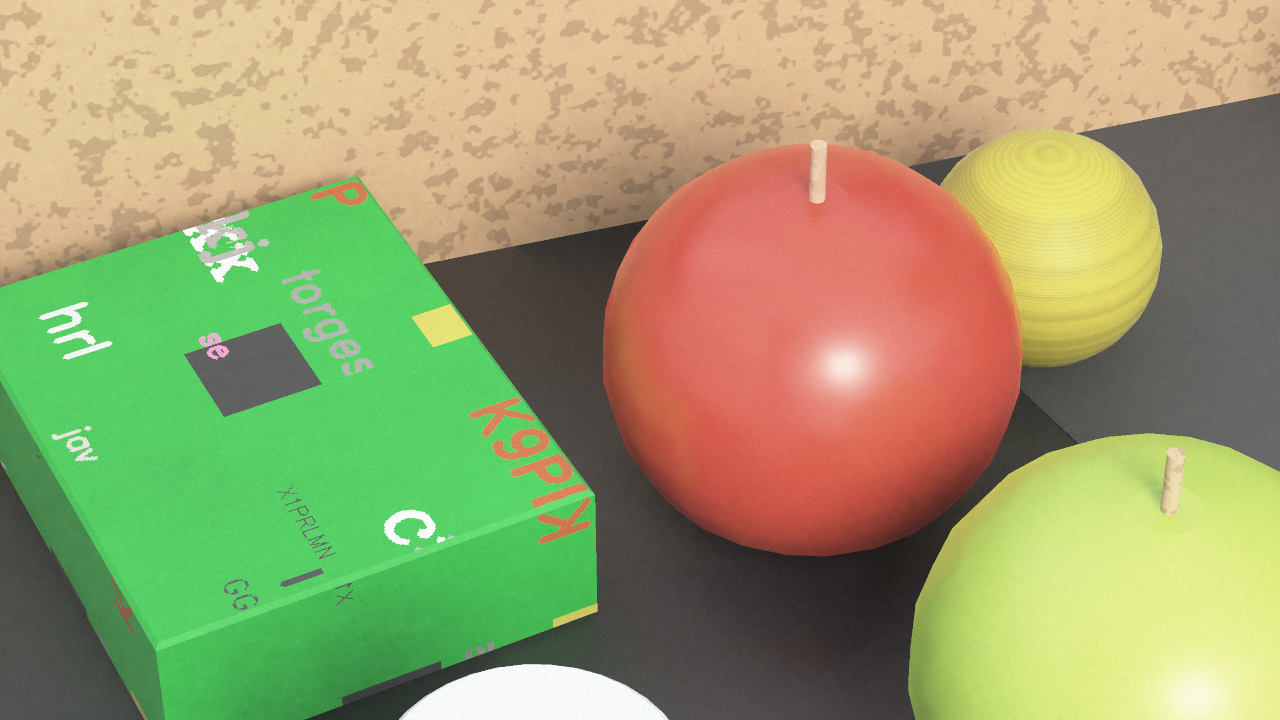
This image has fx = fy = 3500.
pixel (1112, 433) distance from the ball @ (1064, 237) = 0.036 m
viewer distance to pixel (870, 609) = 0.548 m
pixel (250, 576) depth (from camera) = 0.516 m
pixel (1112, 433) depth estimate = 0.578 m
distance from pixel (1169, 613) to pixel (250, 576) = 0.138 m
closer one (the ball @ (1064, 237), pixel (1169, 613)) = pixel (1169, 613)
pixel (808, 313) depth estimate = 0.517 m
